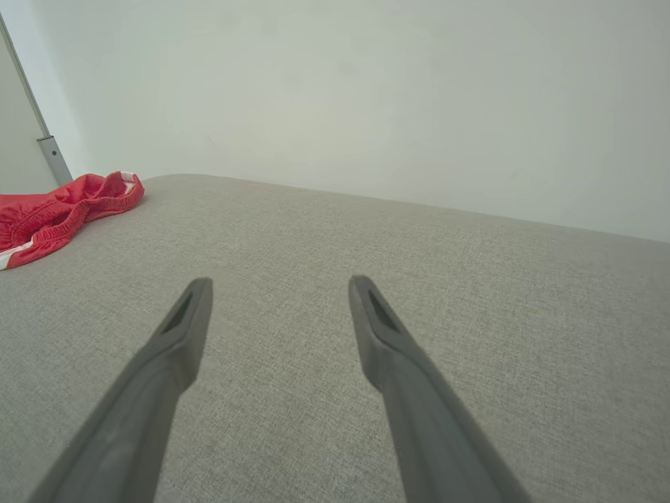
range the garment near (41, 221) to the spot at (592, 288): 536 mm
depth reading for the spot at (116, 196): 453 mm
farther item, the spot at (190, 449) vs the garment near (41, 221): The garment near (41, 221)
